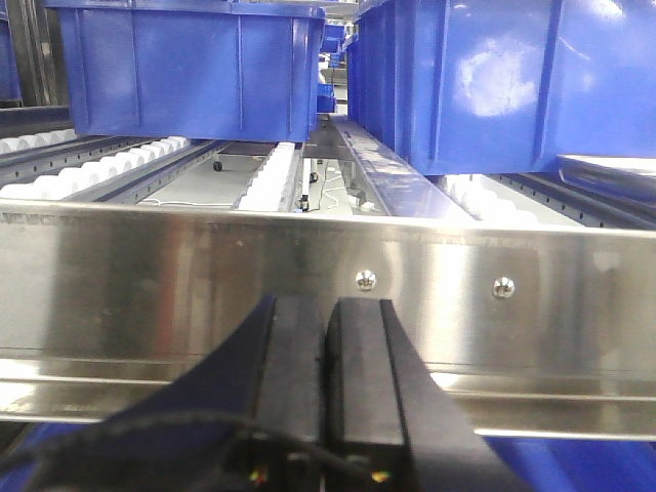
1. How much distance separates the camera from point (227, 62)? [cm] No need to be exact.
~63 centimetres
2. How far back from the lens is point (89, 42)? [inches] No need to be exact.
~25 inches
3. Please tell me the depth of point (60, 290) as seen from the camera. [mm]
~210 millimetres
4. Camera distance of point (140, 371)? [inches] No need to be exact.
~9 inches
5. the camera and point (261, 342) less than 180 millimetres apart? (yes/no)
yes
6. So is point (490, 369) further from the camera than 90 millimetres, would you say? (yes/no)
yes
